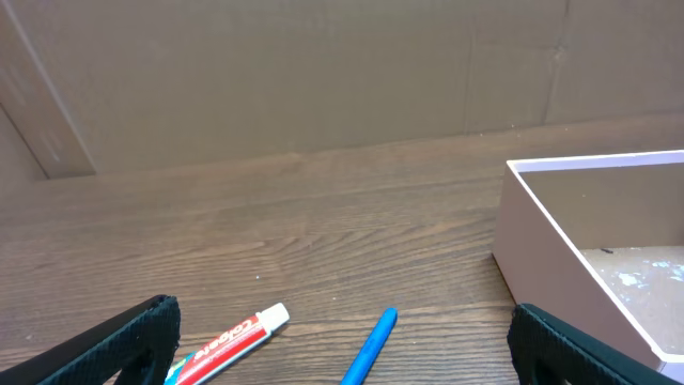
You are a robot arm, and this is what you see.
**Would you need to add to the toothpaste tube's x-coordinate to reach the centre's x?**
Yes.

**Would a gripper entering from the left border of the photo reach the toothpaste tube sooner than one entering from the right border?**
Yes.

